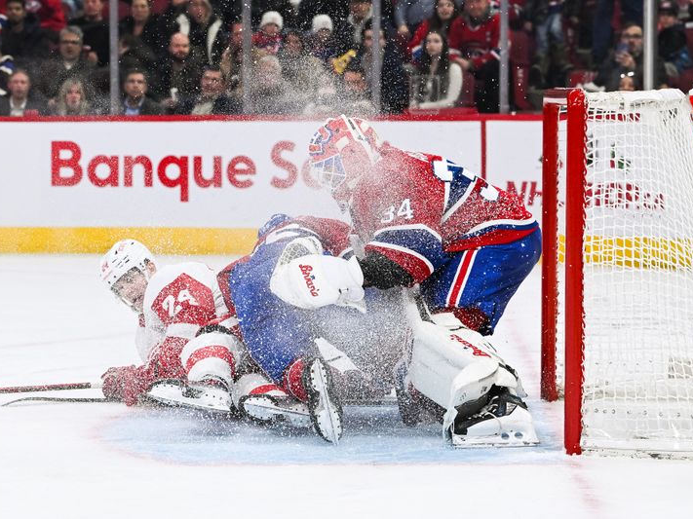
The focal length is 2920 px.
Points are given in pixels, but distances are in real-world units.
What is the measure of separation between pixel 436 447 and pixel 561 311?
4.06m

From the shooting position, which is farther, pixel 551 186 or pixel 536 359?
pixel 536 359

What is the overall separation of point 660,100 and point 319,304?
1.03m

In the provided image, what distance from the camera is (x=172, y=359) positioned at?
839 cm

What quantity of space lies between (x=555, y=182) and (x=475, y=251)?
788 millimetres

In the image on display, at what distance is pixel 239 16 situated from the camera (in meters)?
17.7

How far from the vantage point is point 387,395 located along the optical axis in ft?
29.3

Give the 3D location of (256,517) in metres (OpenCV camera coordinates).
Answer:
(-0.19, 0.54, 6.08)

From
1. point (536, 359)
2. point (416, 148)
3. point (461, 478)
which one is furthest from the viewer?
point (416, 148)

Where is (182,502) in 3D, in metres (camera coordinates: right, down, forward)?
(-0.36, 0.53, 6.35)

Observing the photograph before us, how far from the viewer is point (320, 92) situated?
59.6ft

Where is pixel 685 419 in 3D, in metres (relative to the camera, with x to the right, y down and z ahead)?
(0.89, 0.42, 7.64)

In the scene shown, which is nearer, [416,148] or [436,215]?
[436,215]

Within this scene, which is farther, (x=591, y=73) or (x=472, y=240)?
(x=591, y=73)

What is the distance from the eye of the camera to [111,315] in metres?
13.4

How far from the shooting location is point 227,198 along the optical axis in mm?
18277

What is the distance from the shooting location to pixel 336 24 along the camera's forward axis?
17344 mm

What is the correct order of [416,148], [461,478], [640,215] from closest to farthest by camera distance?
[461,478]
[640,215]
[416,148]

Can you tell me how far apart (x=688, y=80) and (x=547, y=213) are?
31.7 feet

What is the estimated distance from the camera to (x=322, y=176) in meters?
8.24

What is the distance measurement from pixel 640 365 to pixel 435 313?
730mm

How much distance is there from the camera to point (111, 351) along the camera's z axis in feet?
37.3

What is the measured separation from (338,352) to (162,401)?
524 millimetres
